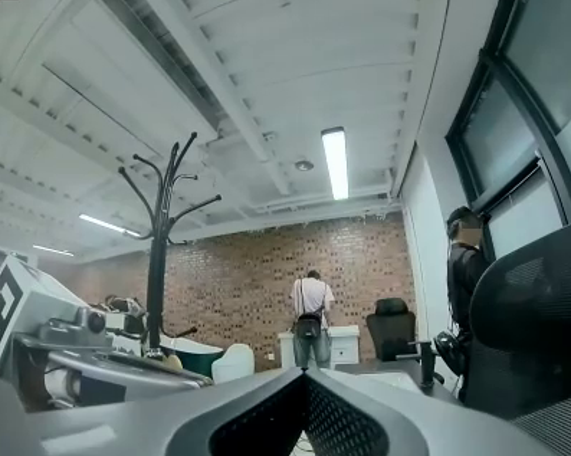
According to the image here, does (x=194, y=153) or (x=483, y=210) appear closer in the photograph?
(x=483, y=210)

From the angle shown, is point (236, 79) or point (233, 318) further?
point (233, 318)

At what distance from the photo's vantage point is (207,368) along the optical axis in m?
2.610

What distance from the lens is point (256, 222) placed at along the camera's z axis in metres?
3.689

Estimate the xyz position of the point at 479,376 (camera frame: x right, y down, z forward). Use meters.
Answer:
(0.387, 0.282, 0.271)

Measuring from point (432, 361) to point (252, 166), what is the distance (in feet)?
8.797

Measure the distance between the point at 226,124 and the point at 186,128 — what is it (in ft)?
1.642

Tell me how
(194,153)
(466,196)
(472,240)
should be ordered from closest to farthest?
(472,240) < (466,196) < (194,153)

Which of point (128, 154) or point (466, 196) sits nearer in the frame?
point (466, 196)

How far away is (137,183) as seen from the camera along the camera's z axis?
2.850 metres

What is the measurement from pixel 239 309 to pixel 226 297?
335 millimetres

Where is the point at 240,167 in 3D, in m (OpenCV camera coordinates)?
(-0.563, -0.768, 2.772)

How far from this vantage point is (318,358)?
2.135 metres

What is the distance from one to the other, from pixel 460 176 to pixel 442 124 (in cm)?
53.1

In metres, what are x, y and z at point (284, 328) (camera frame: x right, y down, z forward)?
(-0.040, 1.486, 3.009)

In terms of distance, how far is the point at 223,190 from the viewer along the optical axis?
2861mm

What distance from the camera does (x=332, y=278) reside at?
3.050 metres

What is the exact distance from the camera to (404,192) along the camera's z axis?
9.105 feet

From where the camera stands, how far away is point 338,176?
230.0 cm

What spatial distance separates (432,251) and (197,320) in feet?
12.316

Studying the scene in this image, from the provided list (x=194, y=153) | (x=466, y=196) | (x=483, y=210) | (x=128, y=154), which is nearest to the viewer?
(x=483, y=210)

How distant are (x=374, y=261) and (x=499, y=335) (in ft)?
9.468

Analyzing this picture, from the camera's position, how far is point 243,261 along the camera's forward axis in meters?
3.623
